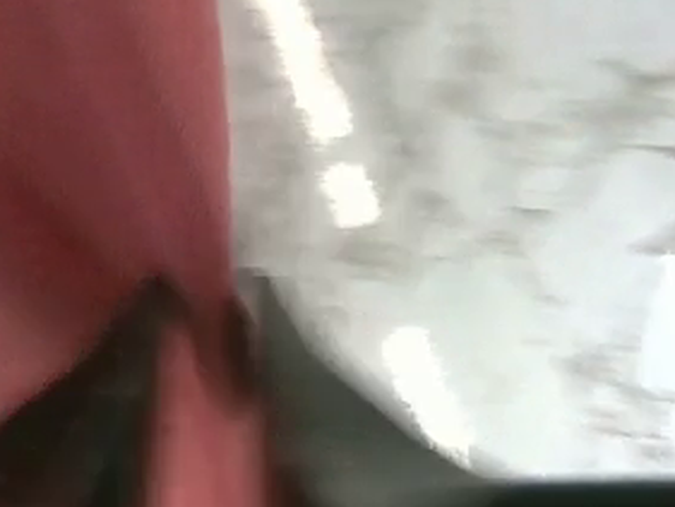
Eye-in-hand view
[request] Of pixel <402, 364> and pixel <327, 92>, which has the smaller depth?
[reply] pixel <327, 92>
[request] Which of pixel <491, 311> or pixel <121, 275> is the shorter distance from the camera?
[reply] pixel <121, 275>
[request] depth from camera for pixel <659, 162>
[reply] 175 mm
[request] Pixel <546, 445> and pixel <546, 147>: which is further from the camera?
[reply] pixel <546, 445>
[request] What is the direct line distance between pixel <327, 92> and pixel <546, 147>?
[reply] 42 mm
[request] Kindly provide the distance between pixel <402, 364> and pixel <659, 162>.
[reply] 58 mm
